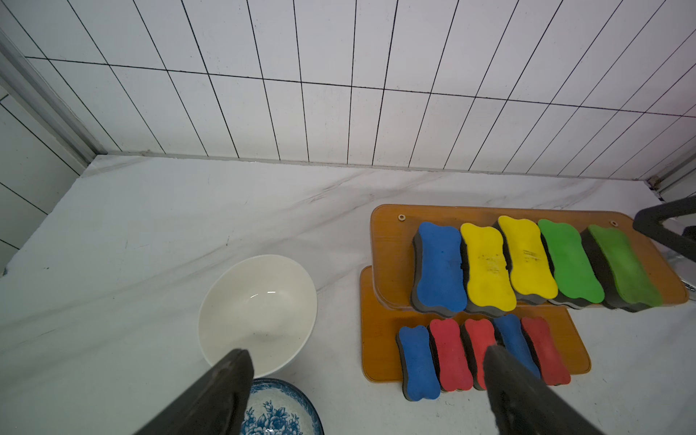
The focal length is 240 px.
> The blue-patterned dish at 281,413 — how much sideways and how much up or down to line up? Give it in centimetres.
left: 7.8 centimeters and down: 18.2 centimeters
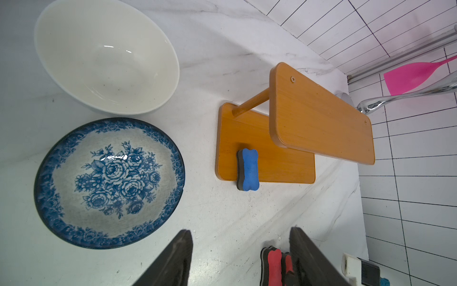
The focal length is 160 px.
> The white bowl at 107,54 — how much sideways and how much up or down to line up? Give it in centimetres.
left: 16.7 centimeters and up: 9.1 centimeters
